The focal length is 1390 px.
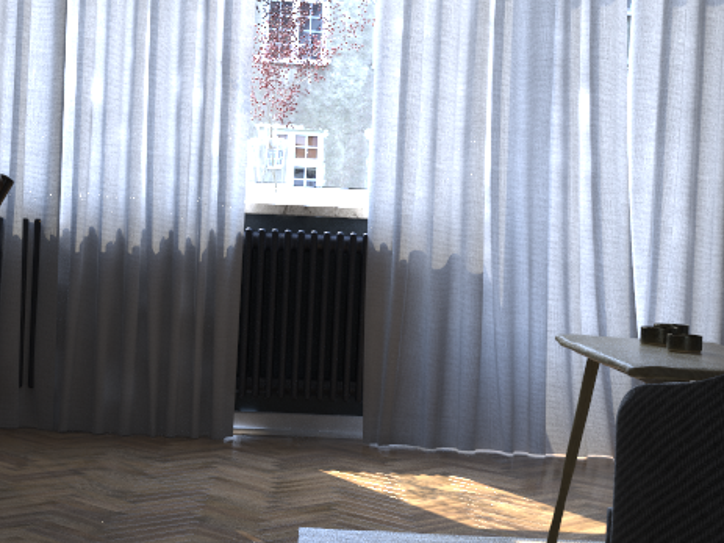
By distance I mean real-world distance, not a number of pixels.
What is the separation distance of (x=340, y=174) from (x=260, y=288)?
0.63m

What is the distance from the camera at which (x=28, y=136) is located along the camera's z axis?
485cm

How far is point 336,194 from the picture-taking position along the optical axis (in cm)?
522

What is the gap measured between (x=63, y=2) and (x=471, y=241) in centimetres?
164

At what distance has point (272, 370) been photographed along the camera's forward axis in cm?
497

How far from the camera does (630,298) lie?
4.87 m

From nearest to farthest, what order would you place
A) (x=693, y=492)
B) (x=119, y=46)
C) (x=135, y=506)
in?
1. (x=693, y=492)
2. (x=135, y=506)
3. (x=119, y=46)

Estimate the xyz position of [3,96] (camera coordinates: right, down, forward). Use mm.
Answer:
(-1263, -617, 4852)

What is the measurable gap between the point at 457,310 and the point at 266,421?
0.81 meters

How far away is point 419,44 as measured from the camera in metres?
4.81

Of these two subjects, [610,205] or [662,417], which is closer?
[662,417]

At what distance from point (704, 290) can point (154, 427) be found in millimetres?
1976

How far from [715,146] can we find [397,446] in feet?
5.00

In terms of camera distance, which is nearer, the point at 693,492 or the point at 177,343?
the point at 693,492

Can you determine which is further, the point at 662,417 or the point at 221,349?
the point at 221,349

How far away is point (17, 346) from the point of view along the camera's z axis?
481cm

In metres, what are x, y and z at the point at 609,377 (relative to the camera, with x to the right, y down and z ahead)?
(0.85, 0.37, 4.82)

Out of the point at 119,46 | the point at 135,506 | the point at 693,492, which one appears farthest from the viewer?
the point at 119,46

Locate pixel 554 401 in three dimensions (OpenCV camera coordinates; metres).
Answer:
(0.67, 0.45, 4.86)

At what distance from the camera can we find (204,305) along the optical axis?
4.82 meters

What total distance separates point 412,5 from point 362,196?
2.56 feet

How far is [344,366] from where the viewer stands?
193 inches

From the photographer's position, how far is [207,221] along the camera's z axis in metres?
4.80
